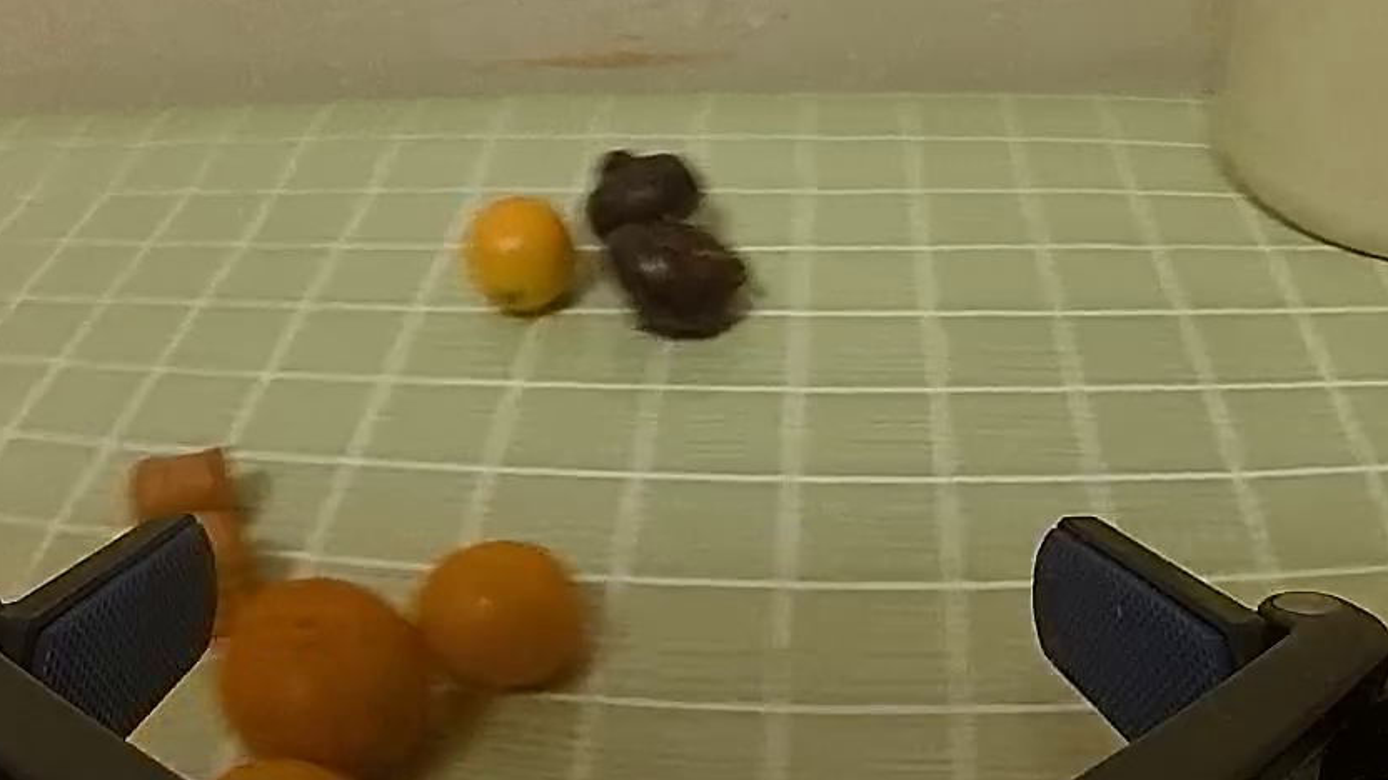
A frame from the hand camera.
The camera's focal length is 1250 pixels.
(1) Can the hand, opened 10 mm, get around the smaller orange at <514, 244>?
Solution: No.
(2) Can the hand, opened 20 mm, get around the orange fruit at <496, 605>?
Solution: No.
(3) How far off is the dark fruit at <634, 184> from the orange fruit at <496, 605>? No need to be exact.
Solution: 162 mm.
